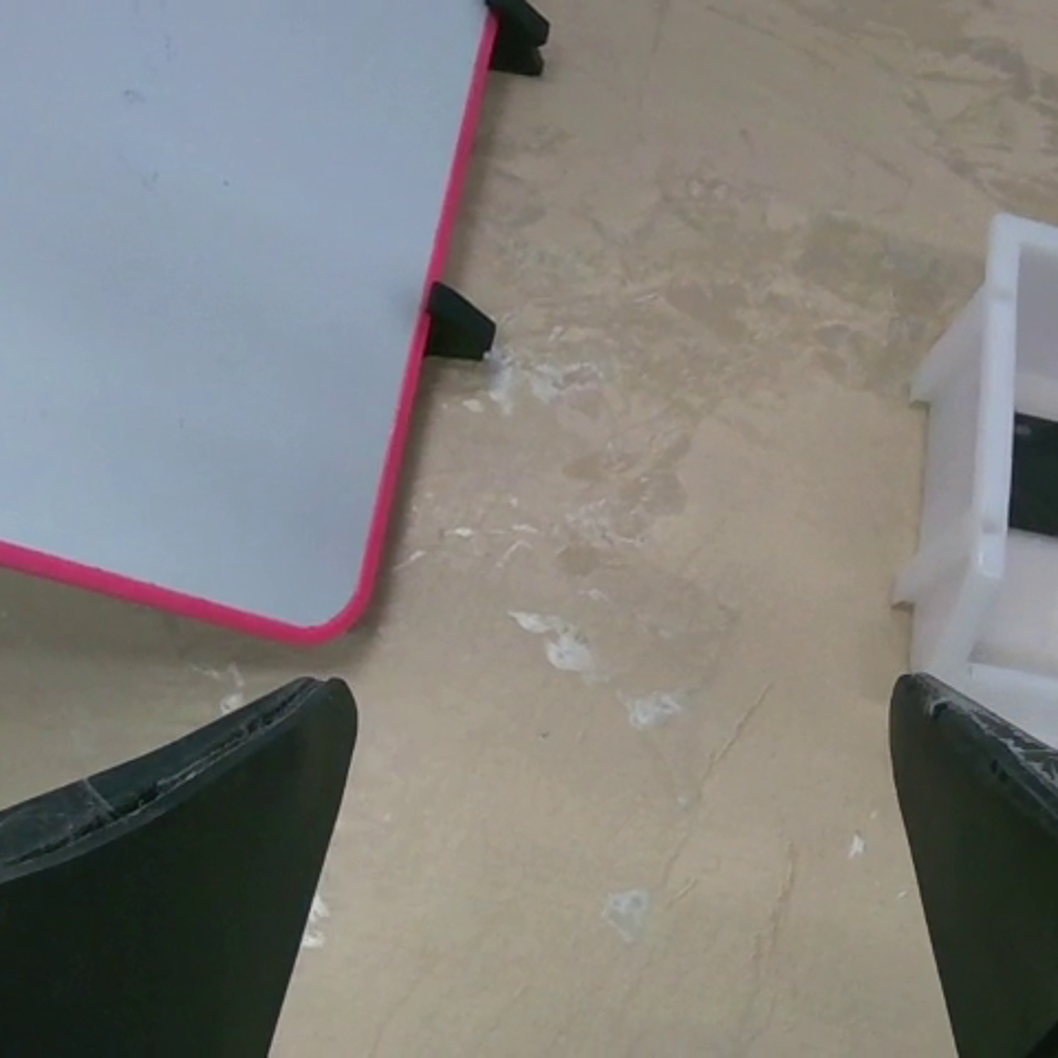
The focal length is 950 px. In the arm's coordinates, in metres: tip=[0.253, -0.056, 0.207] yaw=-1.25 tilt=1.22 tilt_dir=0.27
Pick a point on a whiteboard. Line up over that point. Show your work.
Whiteboard: pixel (84, 208)
Where the gripper would land: (561, 818)
Offset right in the image ≈ -0.143 m
Offset up in the image ≈ 0.148 m
Image right, in the arm's axes = (cos(yaw), sin(yaw)) = (cos(-1.25), sin(-1.25)) = (0.315, -0.949)
Image up, in the arm's axes = (-sin(yaw), cos(yaw)) = (0.949, 0.315)
Move = offset right × image right + offset up × image up = -0.143 × (0.315, -0.949) + 0.148 × (0.949, 0.315) = (0.095, 0.182) m
Goal = tip + move = (0.253, -0.056) + (0.095, 0.182) = (0.348, 0.126) m
Length of the move = √(0.095² + 0.182²) = 0.205 m
Lined up before moving (within 0.02 m)? 0.205 ≥ 0.02, so no
